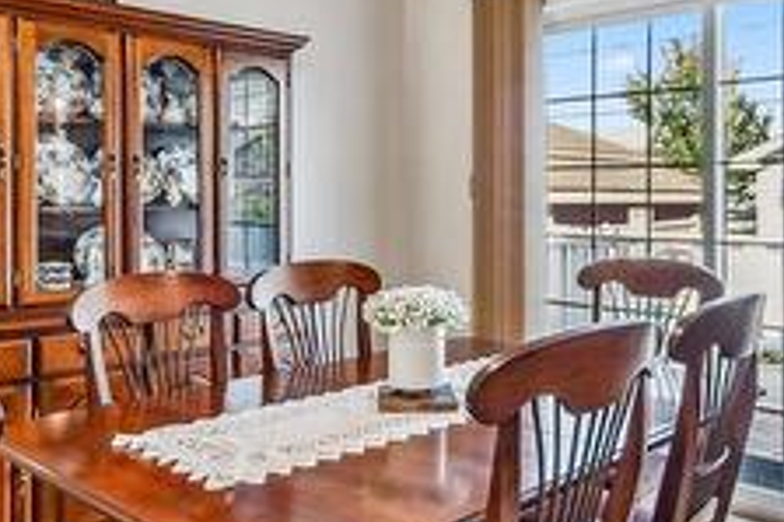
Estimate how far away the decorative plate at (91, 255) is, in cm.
285.5
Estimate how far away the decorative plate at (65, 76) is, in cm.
279.5
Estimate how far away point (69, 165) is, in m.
2.81
